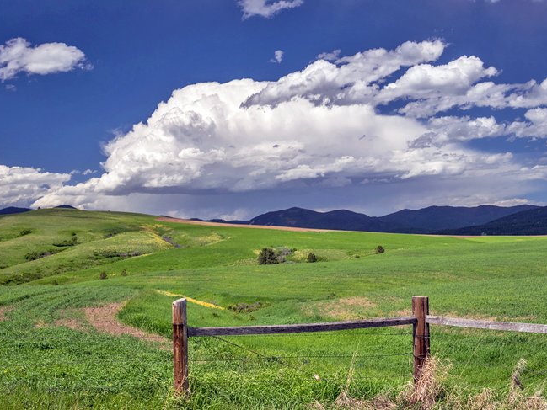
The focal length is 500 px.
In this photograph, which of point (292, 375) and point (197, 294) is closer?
point (292, 375)

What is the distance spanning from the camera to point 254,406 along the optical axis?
9017 mm

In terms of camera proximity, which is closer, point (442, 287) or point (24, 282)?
point (442, 287)

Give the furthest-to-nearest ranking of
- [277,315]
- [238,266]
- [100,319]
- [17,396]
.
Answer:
[238,266] → [277,315] → [100,319] → [17,396]

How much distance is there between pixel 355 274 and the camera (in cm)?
5268

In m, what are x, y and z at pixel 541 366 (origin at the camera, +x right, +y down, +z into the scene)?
(9.24, 5.58, 16.85)

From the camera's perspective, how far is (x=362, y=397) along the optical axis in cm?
941

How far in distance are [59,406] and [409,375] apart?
10.7m

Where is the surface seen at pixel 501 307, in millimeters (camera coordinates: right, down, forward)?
(12667, 5732, 27274)

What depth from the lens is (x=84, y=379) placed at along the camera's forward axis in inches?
440

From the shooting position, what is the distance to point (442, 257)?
66734 mm

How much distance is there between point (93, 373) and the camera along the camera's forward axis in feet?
39.4

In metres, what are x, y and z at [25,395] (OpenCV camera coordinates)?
(-4.57, 3.52, 9.25)

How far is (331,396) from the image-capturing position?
31.7 ft

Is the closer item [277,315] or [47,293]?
[277,315]

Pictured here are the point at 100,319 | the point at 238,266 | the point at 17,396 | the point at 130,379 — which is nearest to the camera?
the point at 17,396

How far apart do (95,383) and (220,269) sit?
5584cm

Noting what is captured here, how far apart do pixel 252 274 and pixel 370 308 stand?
2888 cm

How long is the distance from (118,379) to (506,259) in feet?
182

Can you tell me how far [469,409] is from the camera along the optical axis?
8.54 m

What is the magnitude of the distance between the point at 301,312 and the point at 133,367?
851 inches

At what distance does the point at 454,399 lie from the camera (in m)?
8.94

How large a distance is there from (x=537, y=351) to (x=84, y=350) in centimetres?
1652
